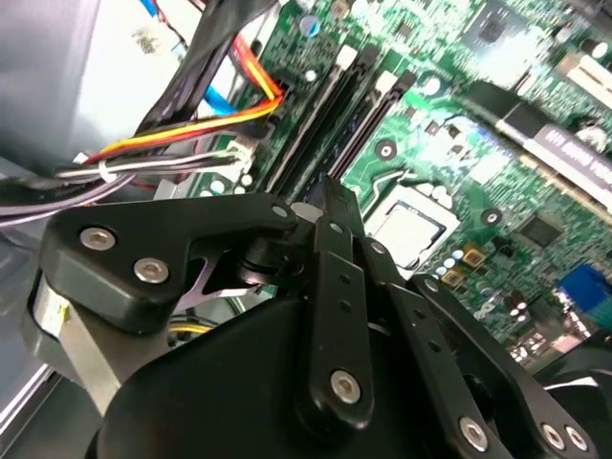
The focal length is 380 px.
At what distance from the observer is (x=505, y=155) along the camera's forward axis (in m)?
0.20

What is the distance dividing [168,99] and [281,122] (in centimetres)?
7.0

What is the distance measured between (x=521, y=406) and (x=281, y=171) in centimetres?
15.6

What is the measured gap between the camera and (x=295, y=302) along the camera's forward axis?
87 mm

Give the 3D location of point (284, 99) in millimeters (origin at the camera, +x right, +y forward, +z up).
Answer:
(-10, 191, 64)

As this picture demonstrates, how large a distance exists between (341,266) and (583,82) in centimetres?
15.4

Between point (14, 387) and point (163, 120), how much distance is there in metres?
0.12

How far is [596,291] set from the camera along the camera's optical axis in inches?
8.44

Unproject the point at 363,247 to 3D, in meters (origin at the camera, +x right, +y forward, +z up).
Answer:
(0.020, 0.127, -0.007)

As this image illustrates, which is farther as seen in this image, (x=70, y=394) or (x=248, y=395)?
(x=70, y=394)

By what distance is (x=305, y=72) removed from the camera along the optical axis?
0.614 ft

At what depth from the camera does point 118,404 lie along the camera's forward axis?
0.173 feet

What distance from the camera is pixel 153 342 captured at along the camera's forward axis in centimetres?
7.1

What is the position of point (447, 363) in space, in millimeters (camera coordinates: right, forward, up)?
(30, 80, -29)

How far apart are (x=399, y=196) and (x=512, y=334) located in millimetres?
138

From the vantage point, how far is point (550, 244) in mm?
224

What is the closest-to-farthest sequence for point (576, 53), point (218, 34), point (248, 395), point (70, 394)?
point (248, 395) < point (218, 34) < point (576, 53) < point (70, 394)

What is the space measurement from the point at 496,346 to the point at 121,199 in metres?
0.23

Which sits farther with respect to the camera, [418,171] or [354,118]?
[418,171]

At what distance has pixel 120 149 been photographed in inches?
6.27

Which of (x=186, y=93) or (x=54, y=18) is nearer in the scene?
(x=186, y=93)

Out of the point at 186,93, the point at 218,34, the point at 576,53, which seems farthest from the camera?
the point at 576,53

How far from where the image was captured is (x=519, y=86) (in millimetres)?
182
